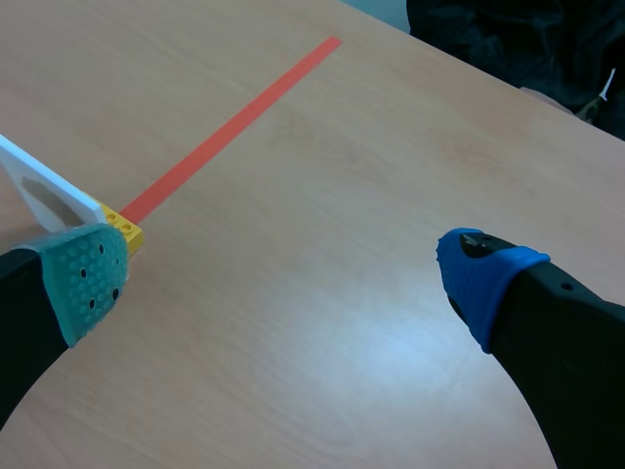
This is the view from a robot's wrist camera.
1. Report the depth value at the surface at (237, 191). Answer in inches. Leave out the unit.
14.7
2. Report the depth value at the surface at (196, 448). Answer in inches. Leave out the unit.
10.0
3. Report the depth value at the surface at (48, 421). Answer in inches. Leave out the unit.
9.7
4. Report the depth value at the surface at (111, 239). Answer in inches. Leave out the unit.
4.0
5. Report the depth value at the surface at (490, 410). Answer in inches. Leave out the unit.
11.8
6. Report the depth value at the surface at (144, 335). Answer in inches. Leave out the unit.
11.3
